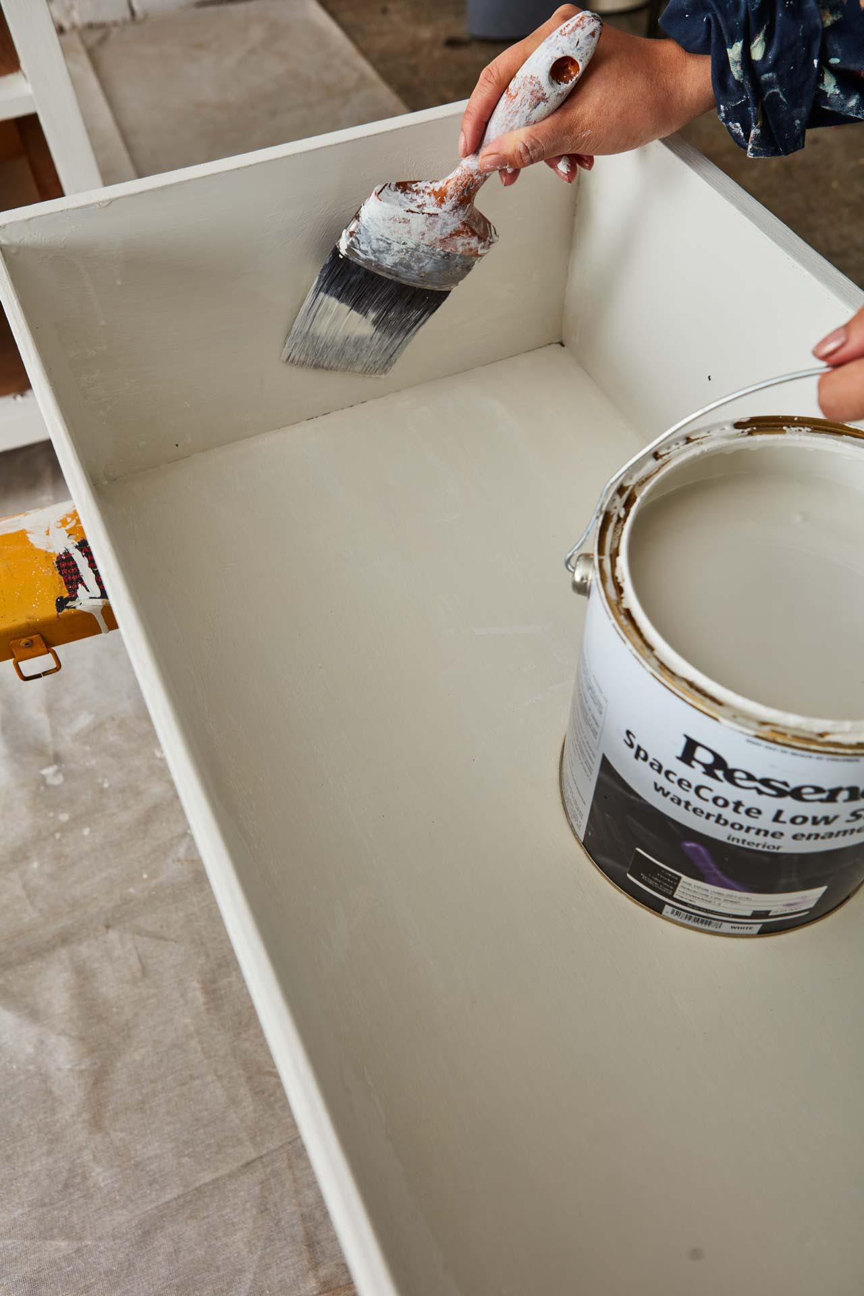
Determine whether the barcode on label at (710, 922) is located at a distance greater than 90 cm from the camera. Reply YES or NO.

NO.

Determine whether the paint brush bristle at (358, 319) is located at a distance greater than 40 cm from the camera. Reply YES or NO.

YES.

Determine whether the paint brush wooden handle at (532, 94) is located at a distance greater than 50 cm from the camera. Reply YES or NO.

YES.

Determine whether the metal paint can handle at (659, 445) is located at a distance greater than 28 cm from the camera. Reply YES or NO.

YES.

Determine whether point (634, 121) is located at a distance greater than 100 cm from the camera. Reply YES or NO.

NO.

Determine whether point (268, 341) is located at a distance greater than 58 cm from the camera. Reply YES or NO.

YES.

